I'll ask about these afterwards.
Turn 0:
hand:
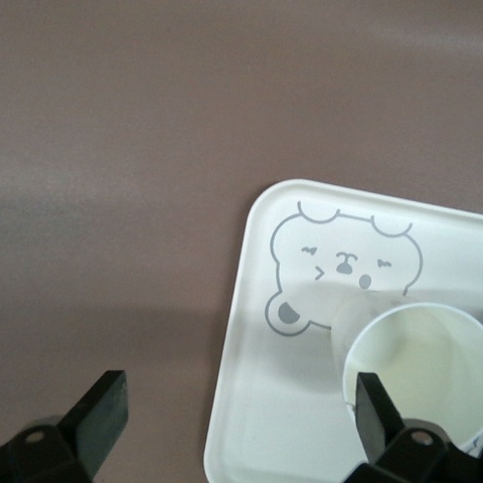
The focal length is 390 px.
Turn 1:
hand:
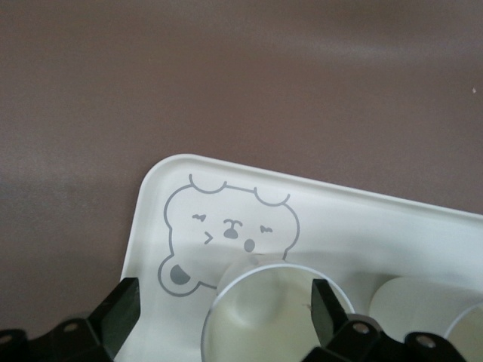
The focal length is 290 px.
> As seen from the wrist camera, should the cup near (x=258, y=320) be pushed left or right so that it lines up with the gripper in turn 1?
Left.
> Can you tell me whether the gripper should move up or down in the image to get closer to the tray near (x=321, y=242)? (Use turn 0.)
Up.
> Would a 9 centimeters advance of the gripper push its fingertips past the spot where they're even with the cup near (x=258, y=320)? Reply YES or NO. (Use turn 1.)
YES.
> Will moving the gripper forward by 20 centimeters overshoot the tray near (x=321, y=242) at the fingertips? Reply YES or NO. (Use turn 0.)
YES.
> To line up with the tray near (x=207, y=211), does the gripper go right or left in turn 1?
Left.
